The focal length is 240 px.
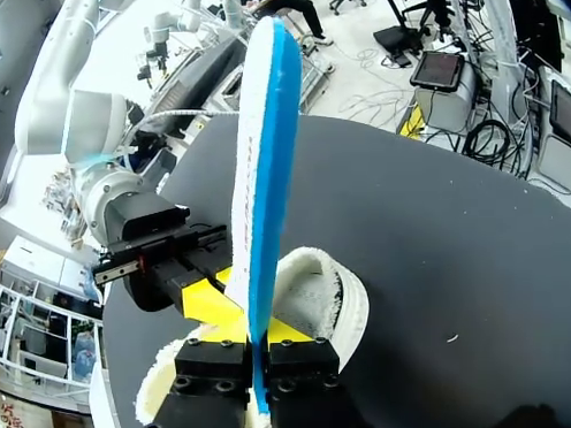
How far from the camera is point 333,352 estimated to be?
0.076m

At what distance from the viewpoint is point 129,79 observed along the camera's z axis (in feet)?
9.916

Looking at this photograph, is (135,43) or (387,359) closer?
(387,359)

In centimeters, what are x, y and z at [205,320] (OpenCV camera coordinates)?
(-5.0, 6.7, 13.8)

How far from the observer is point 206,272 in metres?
0.165

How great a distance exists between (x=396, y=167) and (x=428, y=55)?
971 mm

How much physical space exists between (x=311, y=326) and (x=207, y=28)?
209.0 cm

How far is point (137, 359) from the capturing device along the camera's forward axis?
0.321m

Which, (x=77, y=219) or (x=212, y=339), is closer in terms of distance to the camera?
(x=212, y=339)

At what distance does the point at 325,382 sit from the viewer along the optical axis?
0.065m

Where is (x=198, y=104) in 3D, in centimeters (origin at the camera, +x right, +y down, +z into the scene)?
(-42.0, -56.1, 107.8)

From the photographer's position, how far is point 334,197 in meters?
0.233

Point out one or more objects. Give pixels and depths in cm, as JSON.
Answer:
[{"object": "shoe", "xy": [332, 293], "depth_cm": 12.0}, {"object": "insole", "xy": [263, 132], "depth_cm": 6.7}]

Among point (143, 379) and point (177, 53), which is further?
point (177, 53)

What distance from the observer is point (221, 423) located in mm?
46

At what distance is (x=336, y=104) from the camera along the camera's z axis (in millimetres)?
1523

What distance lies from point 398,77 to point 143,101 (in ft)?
12.681

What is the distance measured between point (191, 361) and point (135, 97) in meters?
4.492
